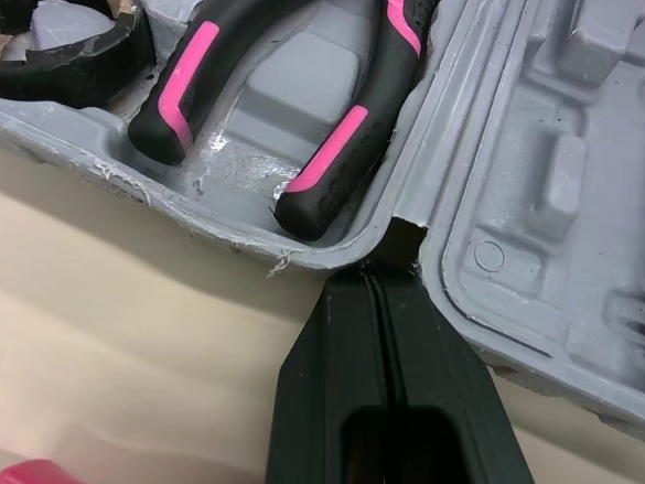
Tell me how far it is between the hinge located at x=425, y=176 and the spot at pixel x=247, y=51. 58mm
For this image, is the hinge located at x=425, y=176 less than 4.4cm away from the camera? no
